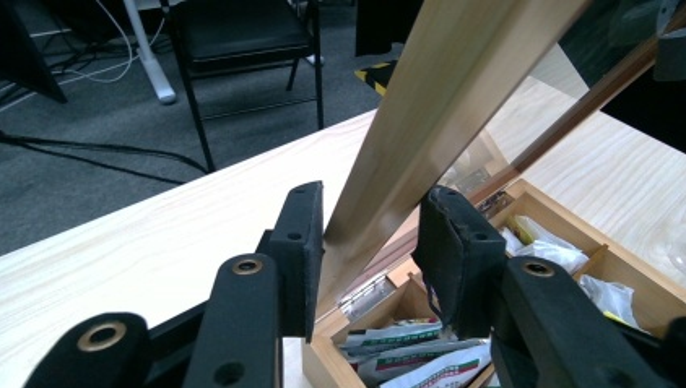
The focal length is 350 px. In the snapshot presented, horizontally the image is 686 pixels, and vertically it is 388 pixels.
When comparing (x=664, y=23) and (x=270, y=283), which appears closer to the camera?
(x=270, y=283)

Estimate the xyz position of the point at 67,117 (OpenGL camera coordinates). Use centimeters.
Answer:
(-110.0, 30.5, -138.7)

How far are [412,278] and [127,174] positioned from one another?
1.267 m

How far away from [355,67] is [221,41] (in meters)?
0.903

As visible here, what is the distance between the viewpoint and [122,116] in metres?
1.417

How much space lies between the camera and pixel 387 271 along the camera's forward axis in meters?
0.234

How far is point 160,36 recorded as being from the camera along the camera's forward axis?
5.924 feet

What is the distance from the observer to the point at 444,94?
5.5 centimetres

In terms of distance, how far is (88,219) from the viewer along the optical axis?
1.072 metres

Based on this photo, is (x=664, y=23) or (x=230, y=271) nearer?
(x=230, y=271)

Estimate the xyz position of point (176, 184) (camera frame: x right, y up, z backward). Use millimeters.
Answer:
(-570, 34, -1199)

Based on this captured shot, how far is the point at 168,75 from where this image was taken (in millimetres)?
1641

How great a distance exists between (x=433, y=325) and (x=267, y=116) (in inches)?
55.42

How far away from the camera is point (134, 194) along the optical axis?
1156 mm

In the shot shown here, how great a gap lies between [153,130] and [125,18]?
775 mm

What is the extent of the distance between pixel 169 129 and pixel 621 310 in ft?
4.853

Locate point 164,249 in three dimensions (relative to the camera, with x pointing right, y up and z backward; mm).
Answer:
(-162, -50, -318)

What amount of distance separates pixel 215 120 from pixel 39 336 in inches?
50.76

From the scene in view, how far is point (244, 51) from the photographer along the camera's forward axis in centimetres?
103.1

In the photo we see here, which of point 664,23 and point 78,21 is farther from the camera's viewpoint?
point 78,21

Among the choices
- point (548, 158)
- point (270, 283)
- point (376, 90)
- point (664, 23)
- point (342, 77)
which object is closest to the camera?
point (270, 283)

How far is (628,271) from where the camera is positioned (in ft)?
0.834

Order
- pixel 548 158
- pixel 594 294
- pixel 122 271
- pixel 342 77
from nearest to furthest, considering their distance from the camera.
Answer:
pixel 594 294
pixel 122 271
pixel 548 158
pixel 342 77
